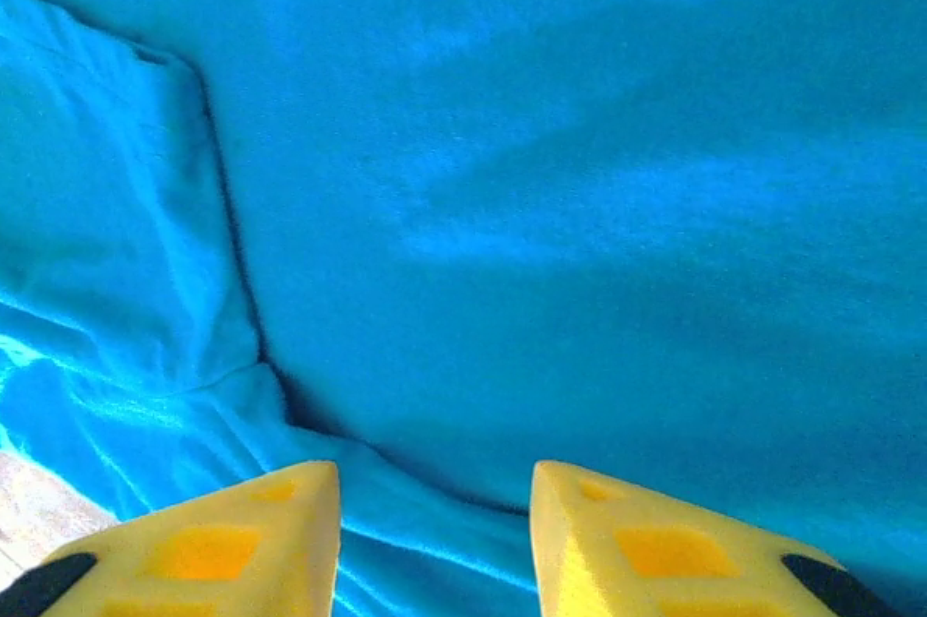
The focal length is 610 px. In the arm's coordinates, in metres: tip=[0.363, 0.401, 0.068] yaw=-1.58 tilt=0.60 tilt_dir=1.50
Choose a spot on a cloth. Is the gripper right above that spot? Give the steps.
Cloth: pixel (575, 158)
Where the gripper would land: (537, 380)
Offset right in the picture ≈ 0.003 m
Offset up in the picture ≈ 0.045 m
Picture right, in the arm's axes = (cos(yaw), sin(yaw)) = (cos(-1.58), sin(-1.58)) = (-0.009, -1.000)
Picture up, in the arm's axes = (-sin(yaw), cos(yaw)) = (1.000, -0.009)
Move = offset right × picture right + offset up × picture up = 0.003 × (-0.009, -1.000) + 0.045 × (1.000, -0.009) = (0.045, -0.003) m
Goal = tip + move = (0.363, 0.401) + (0.045, -0.003) = (0.408, 0.398) m
Distance to move = √(0.045² + (-0.003)²) = 0.045 m
Lined up (within 0.02 m)? 0.045 ≥ 0.02, so no
